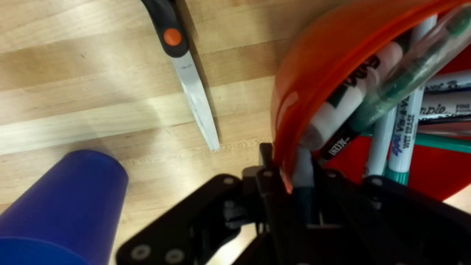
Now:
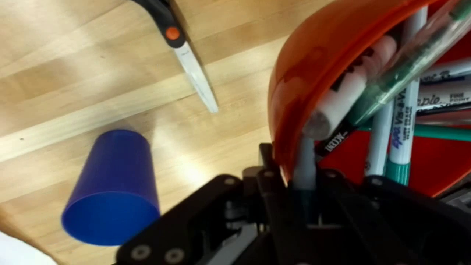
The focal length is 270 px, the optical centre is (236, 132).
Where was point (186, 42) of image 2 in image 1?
[189, 53]
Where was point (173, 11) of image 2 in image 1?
[179, 11]
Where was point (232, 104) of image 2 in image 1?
[239, 143]
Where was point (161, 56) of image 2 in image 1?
[156, 66]
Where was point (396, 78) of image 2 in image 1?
moved
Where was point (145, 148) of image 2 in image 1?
[122, 179]
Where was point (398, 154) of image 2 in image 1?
moved
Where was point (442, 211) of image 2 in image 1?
on the gripper
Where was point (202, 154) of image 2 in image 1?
hidden
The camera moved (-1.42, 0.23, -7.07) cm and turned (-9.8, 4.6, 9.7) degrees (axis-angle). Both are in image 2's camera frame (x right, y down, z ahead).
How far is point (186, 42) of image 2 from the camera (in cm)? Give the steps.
Same point in image 1: (189, 53)
Lens distortion: small
Without the rotation = (189, 53) rotated by (9.8, -4.6, -9.7) degrees = (144, 10)
Shift in x = 144 - 186 = -42 px
Pixels from centre = 144 - 236 = -92 px
Depth = (focal length * move right - pixels from centre * move ahead) / shift = (270 * (-1.42) - (-92) * (-7.07)) / (-42) = (-383.4 - 650.44) / (-42) = -1033.84 / (-42) = 24.6 cm
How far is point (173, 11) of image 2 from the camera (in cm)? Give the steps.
Same point in image 1: (179, 11)
Lens distortion: small
Without the rotation = (179, 11) rotated by (9.8, -4.6, -9.7) degrees = (123, -38)
Shift in x = 123 - 173 = -50 px
Pixels from centre = 123 - 236 = -113 px
Depth = (focal length * move right - pixels from centre * move ahead) / shift = (270 * (-1.42) - (-113) * (-7.07)) / (-50) = (-383.4 - 798.91) / (-50) = -1182.31 / (-50) = 23.6 cm
